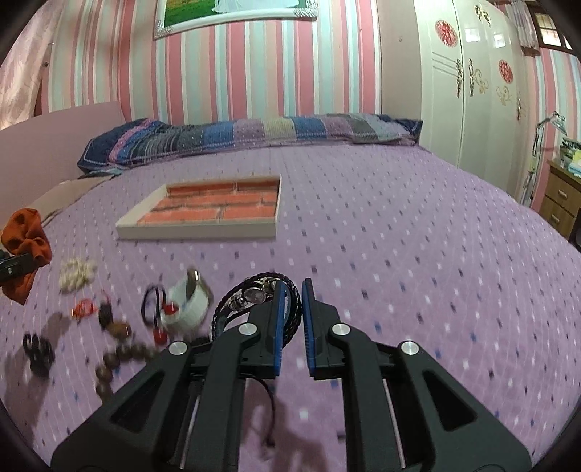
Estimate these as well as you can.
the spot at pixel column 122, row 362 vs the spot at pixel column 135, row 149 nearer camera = The spot at pixel column 122, row 362
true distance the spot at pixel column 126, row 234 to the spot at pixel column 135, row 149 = 102cm
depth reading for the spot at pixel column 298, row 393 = 14cm
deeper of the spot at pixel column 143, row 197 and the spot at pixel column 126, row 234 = The spot at pixel column 143, row 197
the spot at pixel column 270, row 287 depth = 14cm
